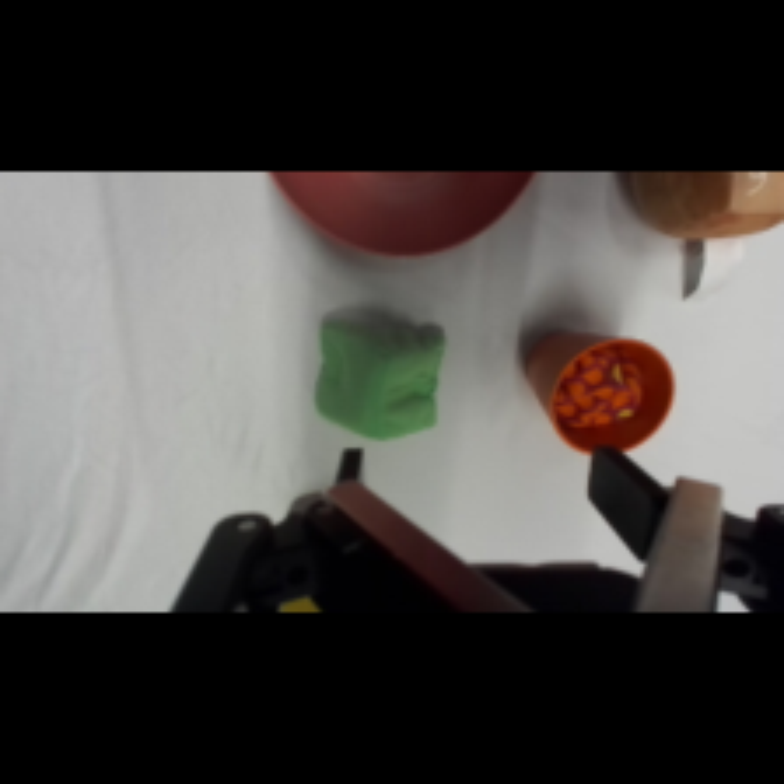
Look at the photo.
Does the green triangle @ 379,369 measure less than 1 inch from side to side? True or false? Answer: false
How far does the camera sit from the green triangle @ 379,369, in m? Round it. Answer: 0.30 metres
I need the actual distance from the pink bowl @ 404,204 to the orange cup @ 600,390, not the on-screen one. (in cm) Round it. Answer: 18 centimetres
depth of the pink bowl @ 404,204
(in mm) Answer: 290 millimetres
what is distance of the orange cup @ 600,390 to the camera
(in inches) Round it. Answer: 11 inches
